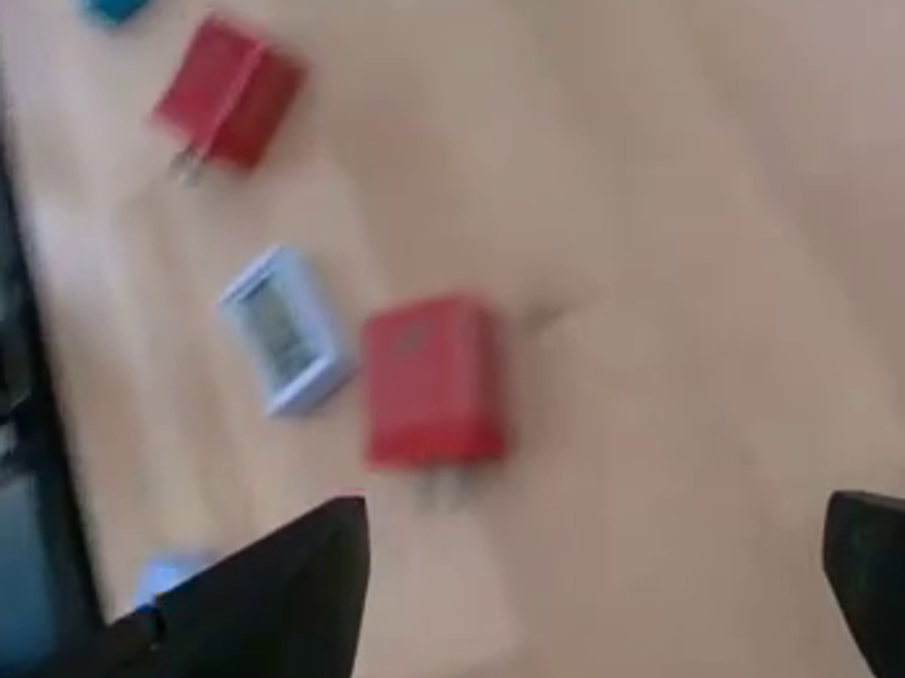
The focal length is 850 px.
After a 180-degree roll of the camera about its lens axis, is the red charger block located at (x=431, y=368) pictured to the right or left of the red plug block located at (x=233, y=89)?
Left
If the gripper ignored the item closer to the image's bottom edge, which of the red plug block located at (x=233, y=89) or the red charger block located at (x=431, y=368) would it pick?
The red plug block
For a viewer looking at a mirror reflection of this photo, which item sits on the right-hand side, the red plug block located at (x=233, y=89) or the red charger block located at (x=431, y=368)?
The red plug block
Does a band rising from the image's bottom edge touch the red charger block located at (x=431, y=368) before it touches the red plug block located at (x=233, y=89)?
Yes
